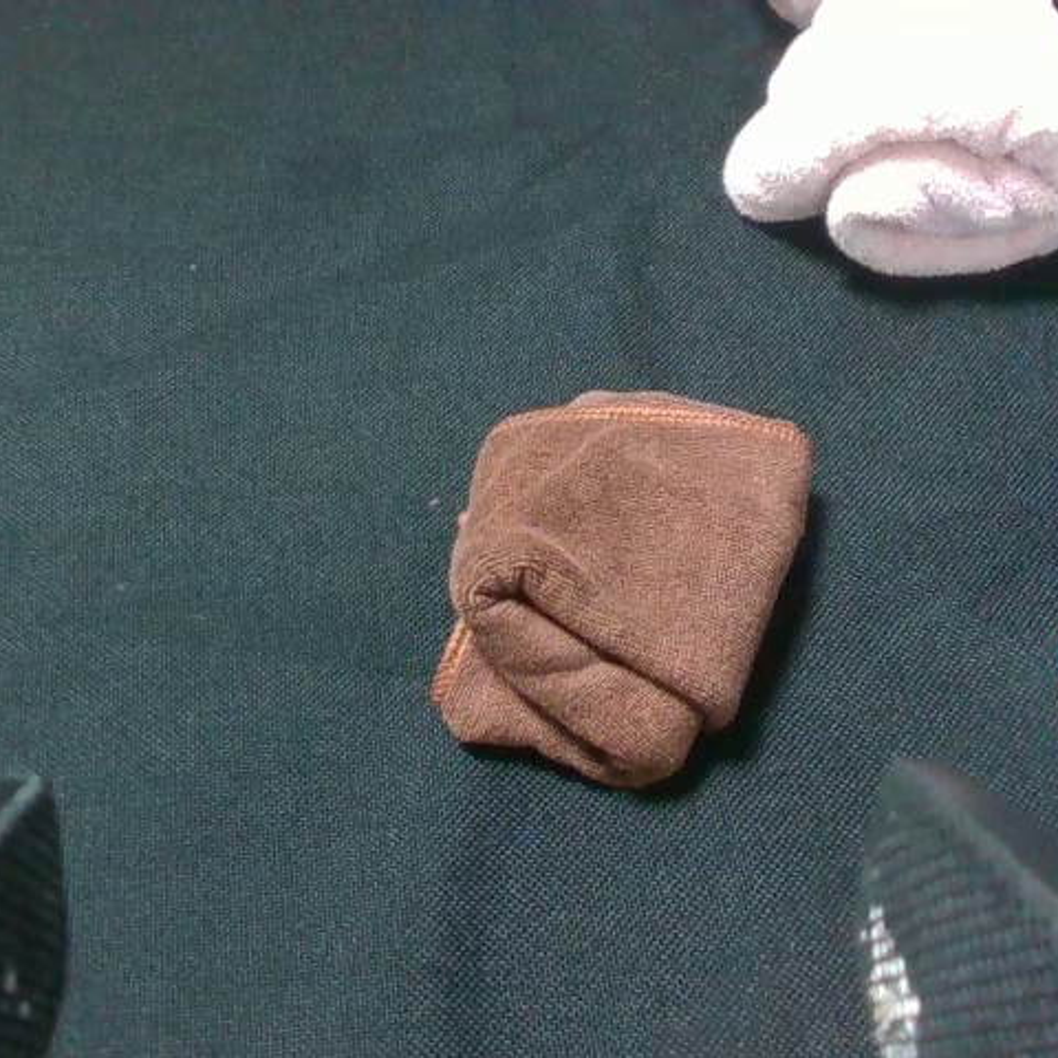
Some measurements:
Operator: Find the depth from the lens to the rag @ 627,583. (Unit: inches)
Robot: About 14.2 inches.
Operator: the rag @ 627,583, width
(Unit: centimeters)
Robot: About 8.8 centimeters.
